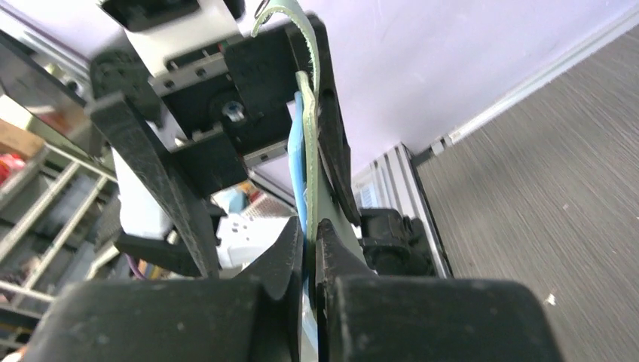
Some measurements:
Input: The point at column 236, row 240 vs the point at column 63, row 74: is the first one nearer the camera?
[A] No
[B] Yes
Output: B
Input: How far is the point at column 425, row 59 from me, looking through this camera?
[A] 59.9 cm
[B] 30.6 cm
Output: A
Input: The point at column 36, row 23 or the point at column 637, row 262, which one's closer?
[A] the point at column 637, row 262
[B] the point at column 36, row 23
Output: A
Input: the point at column 429, row 272 further from lens than the point at column 175, row 253
[A] Yes
[B] No
Output: A
